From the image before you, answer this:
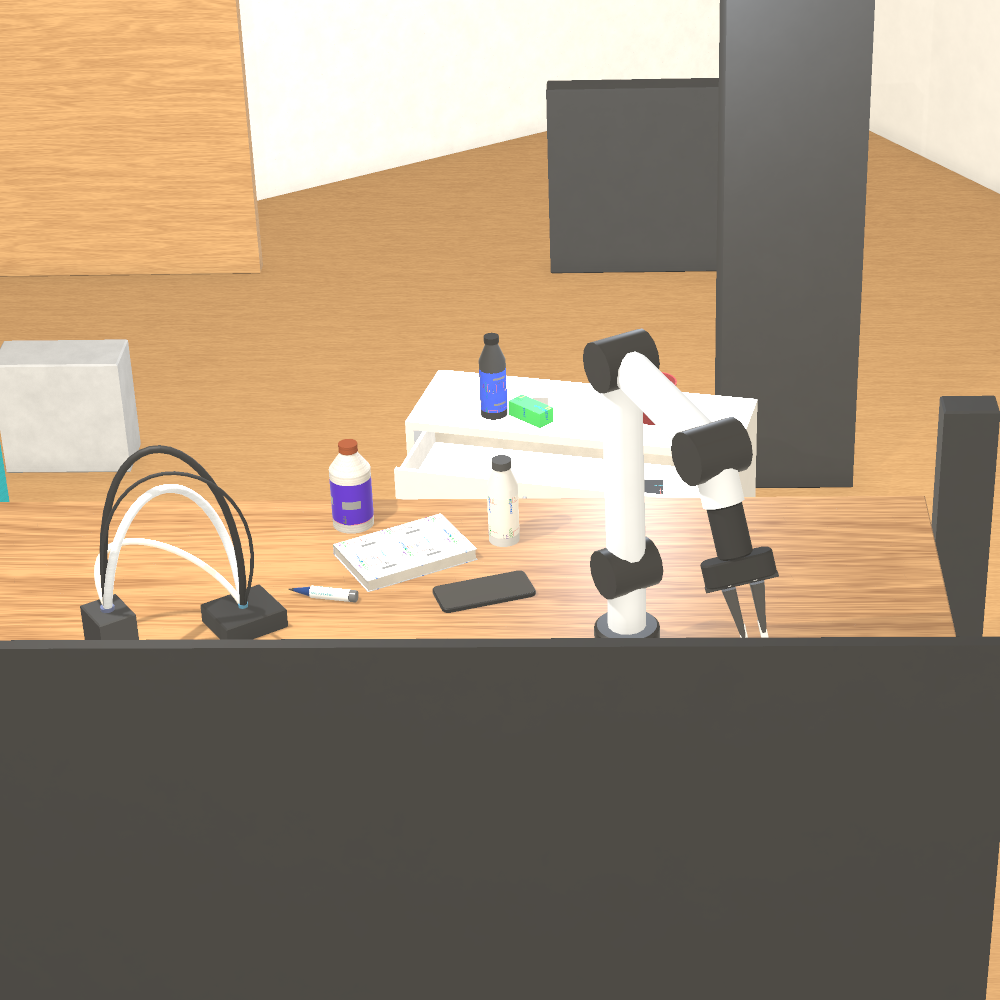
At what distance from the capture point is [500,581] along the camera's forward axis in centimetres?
358.1

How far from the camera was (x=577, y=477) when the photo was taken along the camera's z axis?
183.62 inches

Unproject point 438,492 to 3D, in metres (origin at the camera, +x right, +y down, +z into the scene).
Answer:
(-0.119, -0.014, 4.584)

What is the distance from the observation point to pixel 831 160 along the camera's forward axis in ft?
16.194

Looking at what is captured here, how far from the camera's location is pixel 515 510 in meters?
3.663

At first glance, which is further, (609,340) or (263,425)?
(263,425)

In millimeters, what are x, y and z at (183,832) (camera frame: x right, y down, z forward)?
(-420, 441, 3151)

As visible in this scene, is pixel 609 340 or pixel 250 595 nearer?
pixel 609 340

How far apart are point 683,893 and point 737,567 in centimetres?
45.4

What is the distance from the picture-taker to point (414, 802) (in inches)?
122.39

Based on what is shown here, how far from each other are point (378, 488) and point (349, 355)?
695 mm

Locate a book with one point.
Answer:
(404, 552)

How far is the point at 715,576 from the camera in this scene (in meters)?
3.062

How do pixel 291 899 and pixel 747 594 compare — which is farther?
pixel 747 594

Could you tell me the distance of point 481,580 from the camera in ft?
11.764

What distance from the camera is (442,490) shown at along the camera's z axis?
15.025 ft

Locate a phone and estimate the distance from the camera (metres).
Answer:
[483, 591], 3.558 metres

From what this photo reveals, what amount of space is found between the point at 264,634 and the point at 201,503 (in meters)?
0.219

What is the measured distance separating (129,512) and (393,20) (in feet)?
12.575
